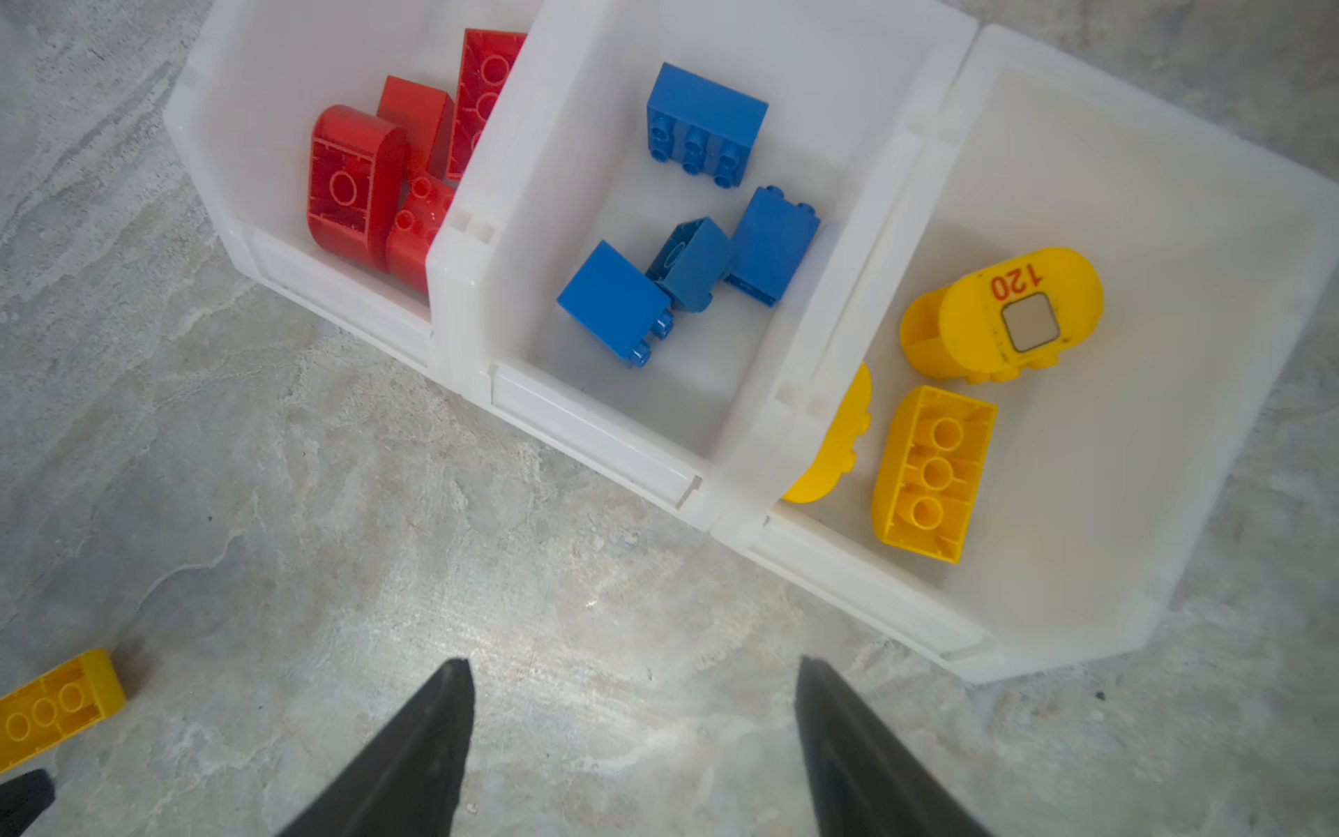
From the camera's view, does putting your hand on the left side of the red bricks at (363, 173) and pushing move the red bricks at (363, 173) toward the yellow bricks at (935, 471)? Return JSON.
Answer: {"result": "yes"}
Which sideways nudge to the red bricks at (363, 173) is the risky one with the yellow bricks at (935, 471) nearby, right or left from the camera's view? Return JSON.
Answer: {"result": "right"}
